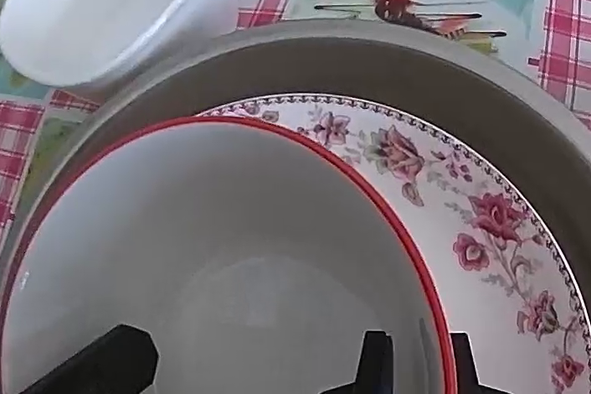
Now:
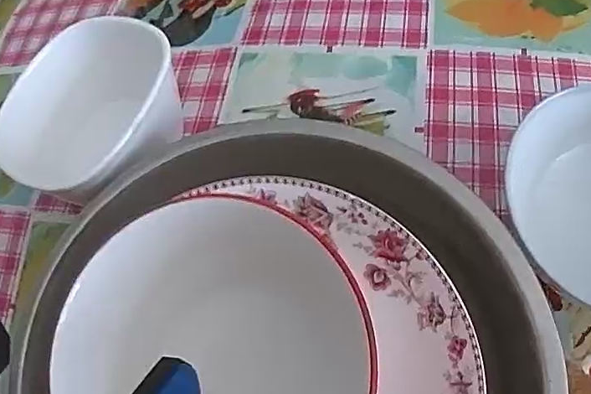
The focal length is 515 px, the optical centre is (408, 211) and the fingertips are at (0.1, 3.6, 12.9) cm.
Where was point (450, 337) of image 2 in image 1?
[560, 354]
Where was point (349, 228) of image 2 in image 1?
[444, 182]
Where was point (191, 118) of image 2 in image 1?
[249, 10]
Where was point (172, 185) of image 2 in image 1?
[210, 92]
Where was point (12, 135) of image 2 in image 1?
[25, 14]
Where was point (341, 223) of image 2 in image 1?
[433, 173]
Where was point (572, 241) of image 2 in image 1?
out of view
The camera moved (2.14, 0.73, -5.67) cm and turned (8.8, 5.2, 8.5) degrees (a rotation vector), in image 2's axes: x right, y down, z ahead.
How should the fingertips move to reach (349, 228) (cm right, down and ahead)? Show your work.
Same point in image 1: (444, 182)
Lens distortion: small
With the camera's turn undone = (444, 182) rotated by (-8.8, -5.2, -8.5) degrees = (399, 259)
Shift in x = 399 − 349 = 50 px
Pixels from centre = 399 − 408 = -9 px
Depth = (focal length × move right − pixels from centre × move ahead) ÷ shift = (515 × 2.14 − (-9) × (-5.67)) ÷ 50 = (1102.1 − 51.03) ÷ 50 = 1051.07 ÷ 50 = 21.0 cm
Right of the camera = (x − centre x) × depth ÷ focal length = (349 − 408) × 21.0 ÷ 515 = -2.4 cm
Down from the camera = (y − centre y) × depth ÷ focal length = (228 − 211) × 21.0 ÷ 515 = 0.7 cm
From the fingertips = (right, down, depth) − fingertips = (-2.4, 0.7, 21.0) − (0.1, 3.6, 12.9) = (-2.5, -2.9, 8.1) cm
Is that point where the fingertips would close? no
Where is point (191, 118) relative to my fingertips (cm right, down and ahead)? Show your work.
Same point in image 1: (249, 10)
Lens distortion: too large to triangulate
Depth ≈ 29.3 cm
Right of the camera ≈ -13.3 cm
Down from the camera ≈ -5.7 cm
From the fingertips = (right, down, depth) − fingertips = (-13.3, -5.7, 29.3) − (0.1, 3.6, 12.9) = (-13.4, -9.3, 16.4) cm
Is that point where the fingertips would close? no
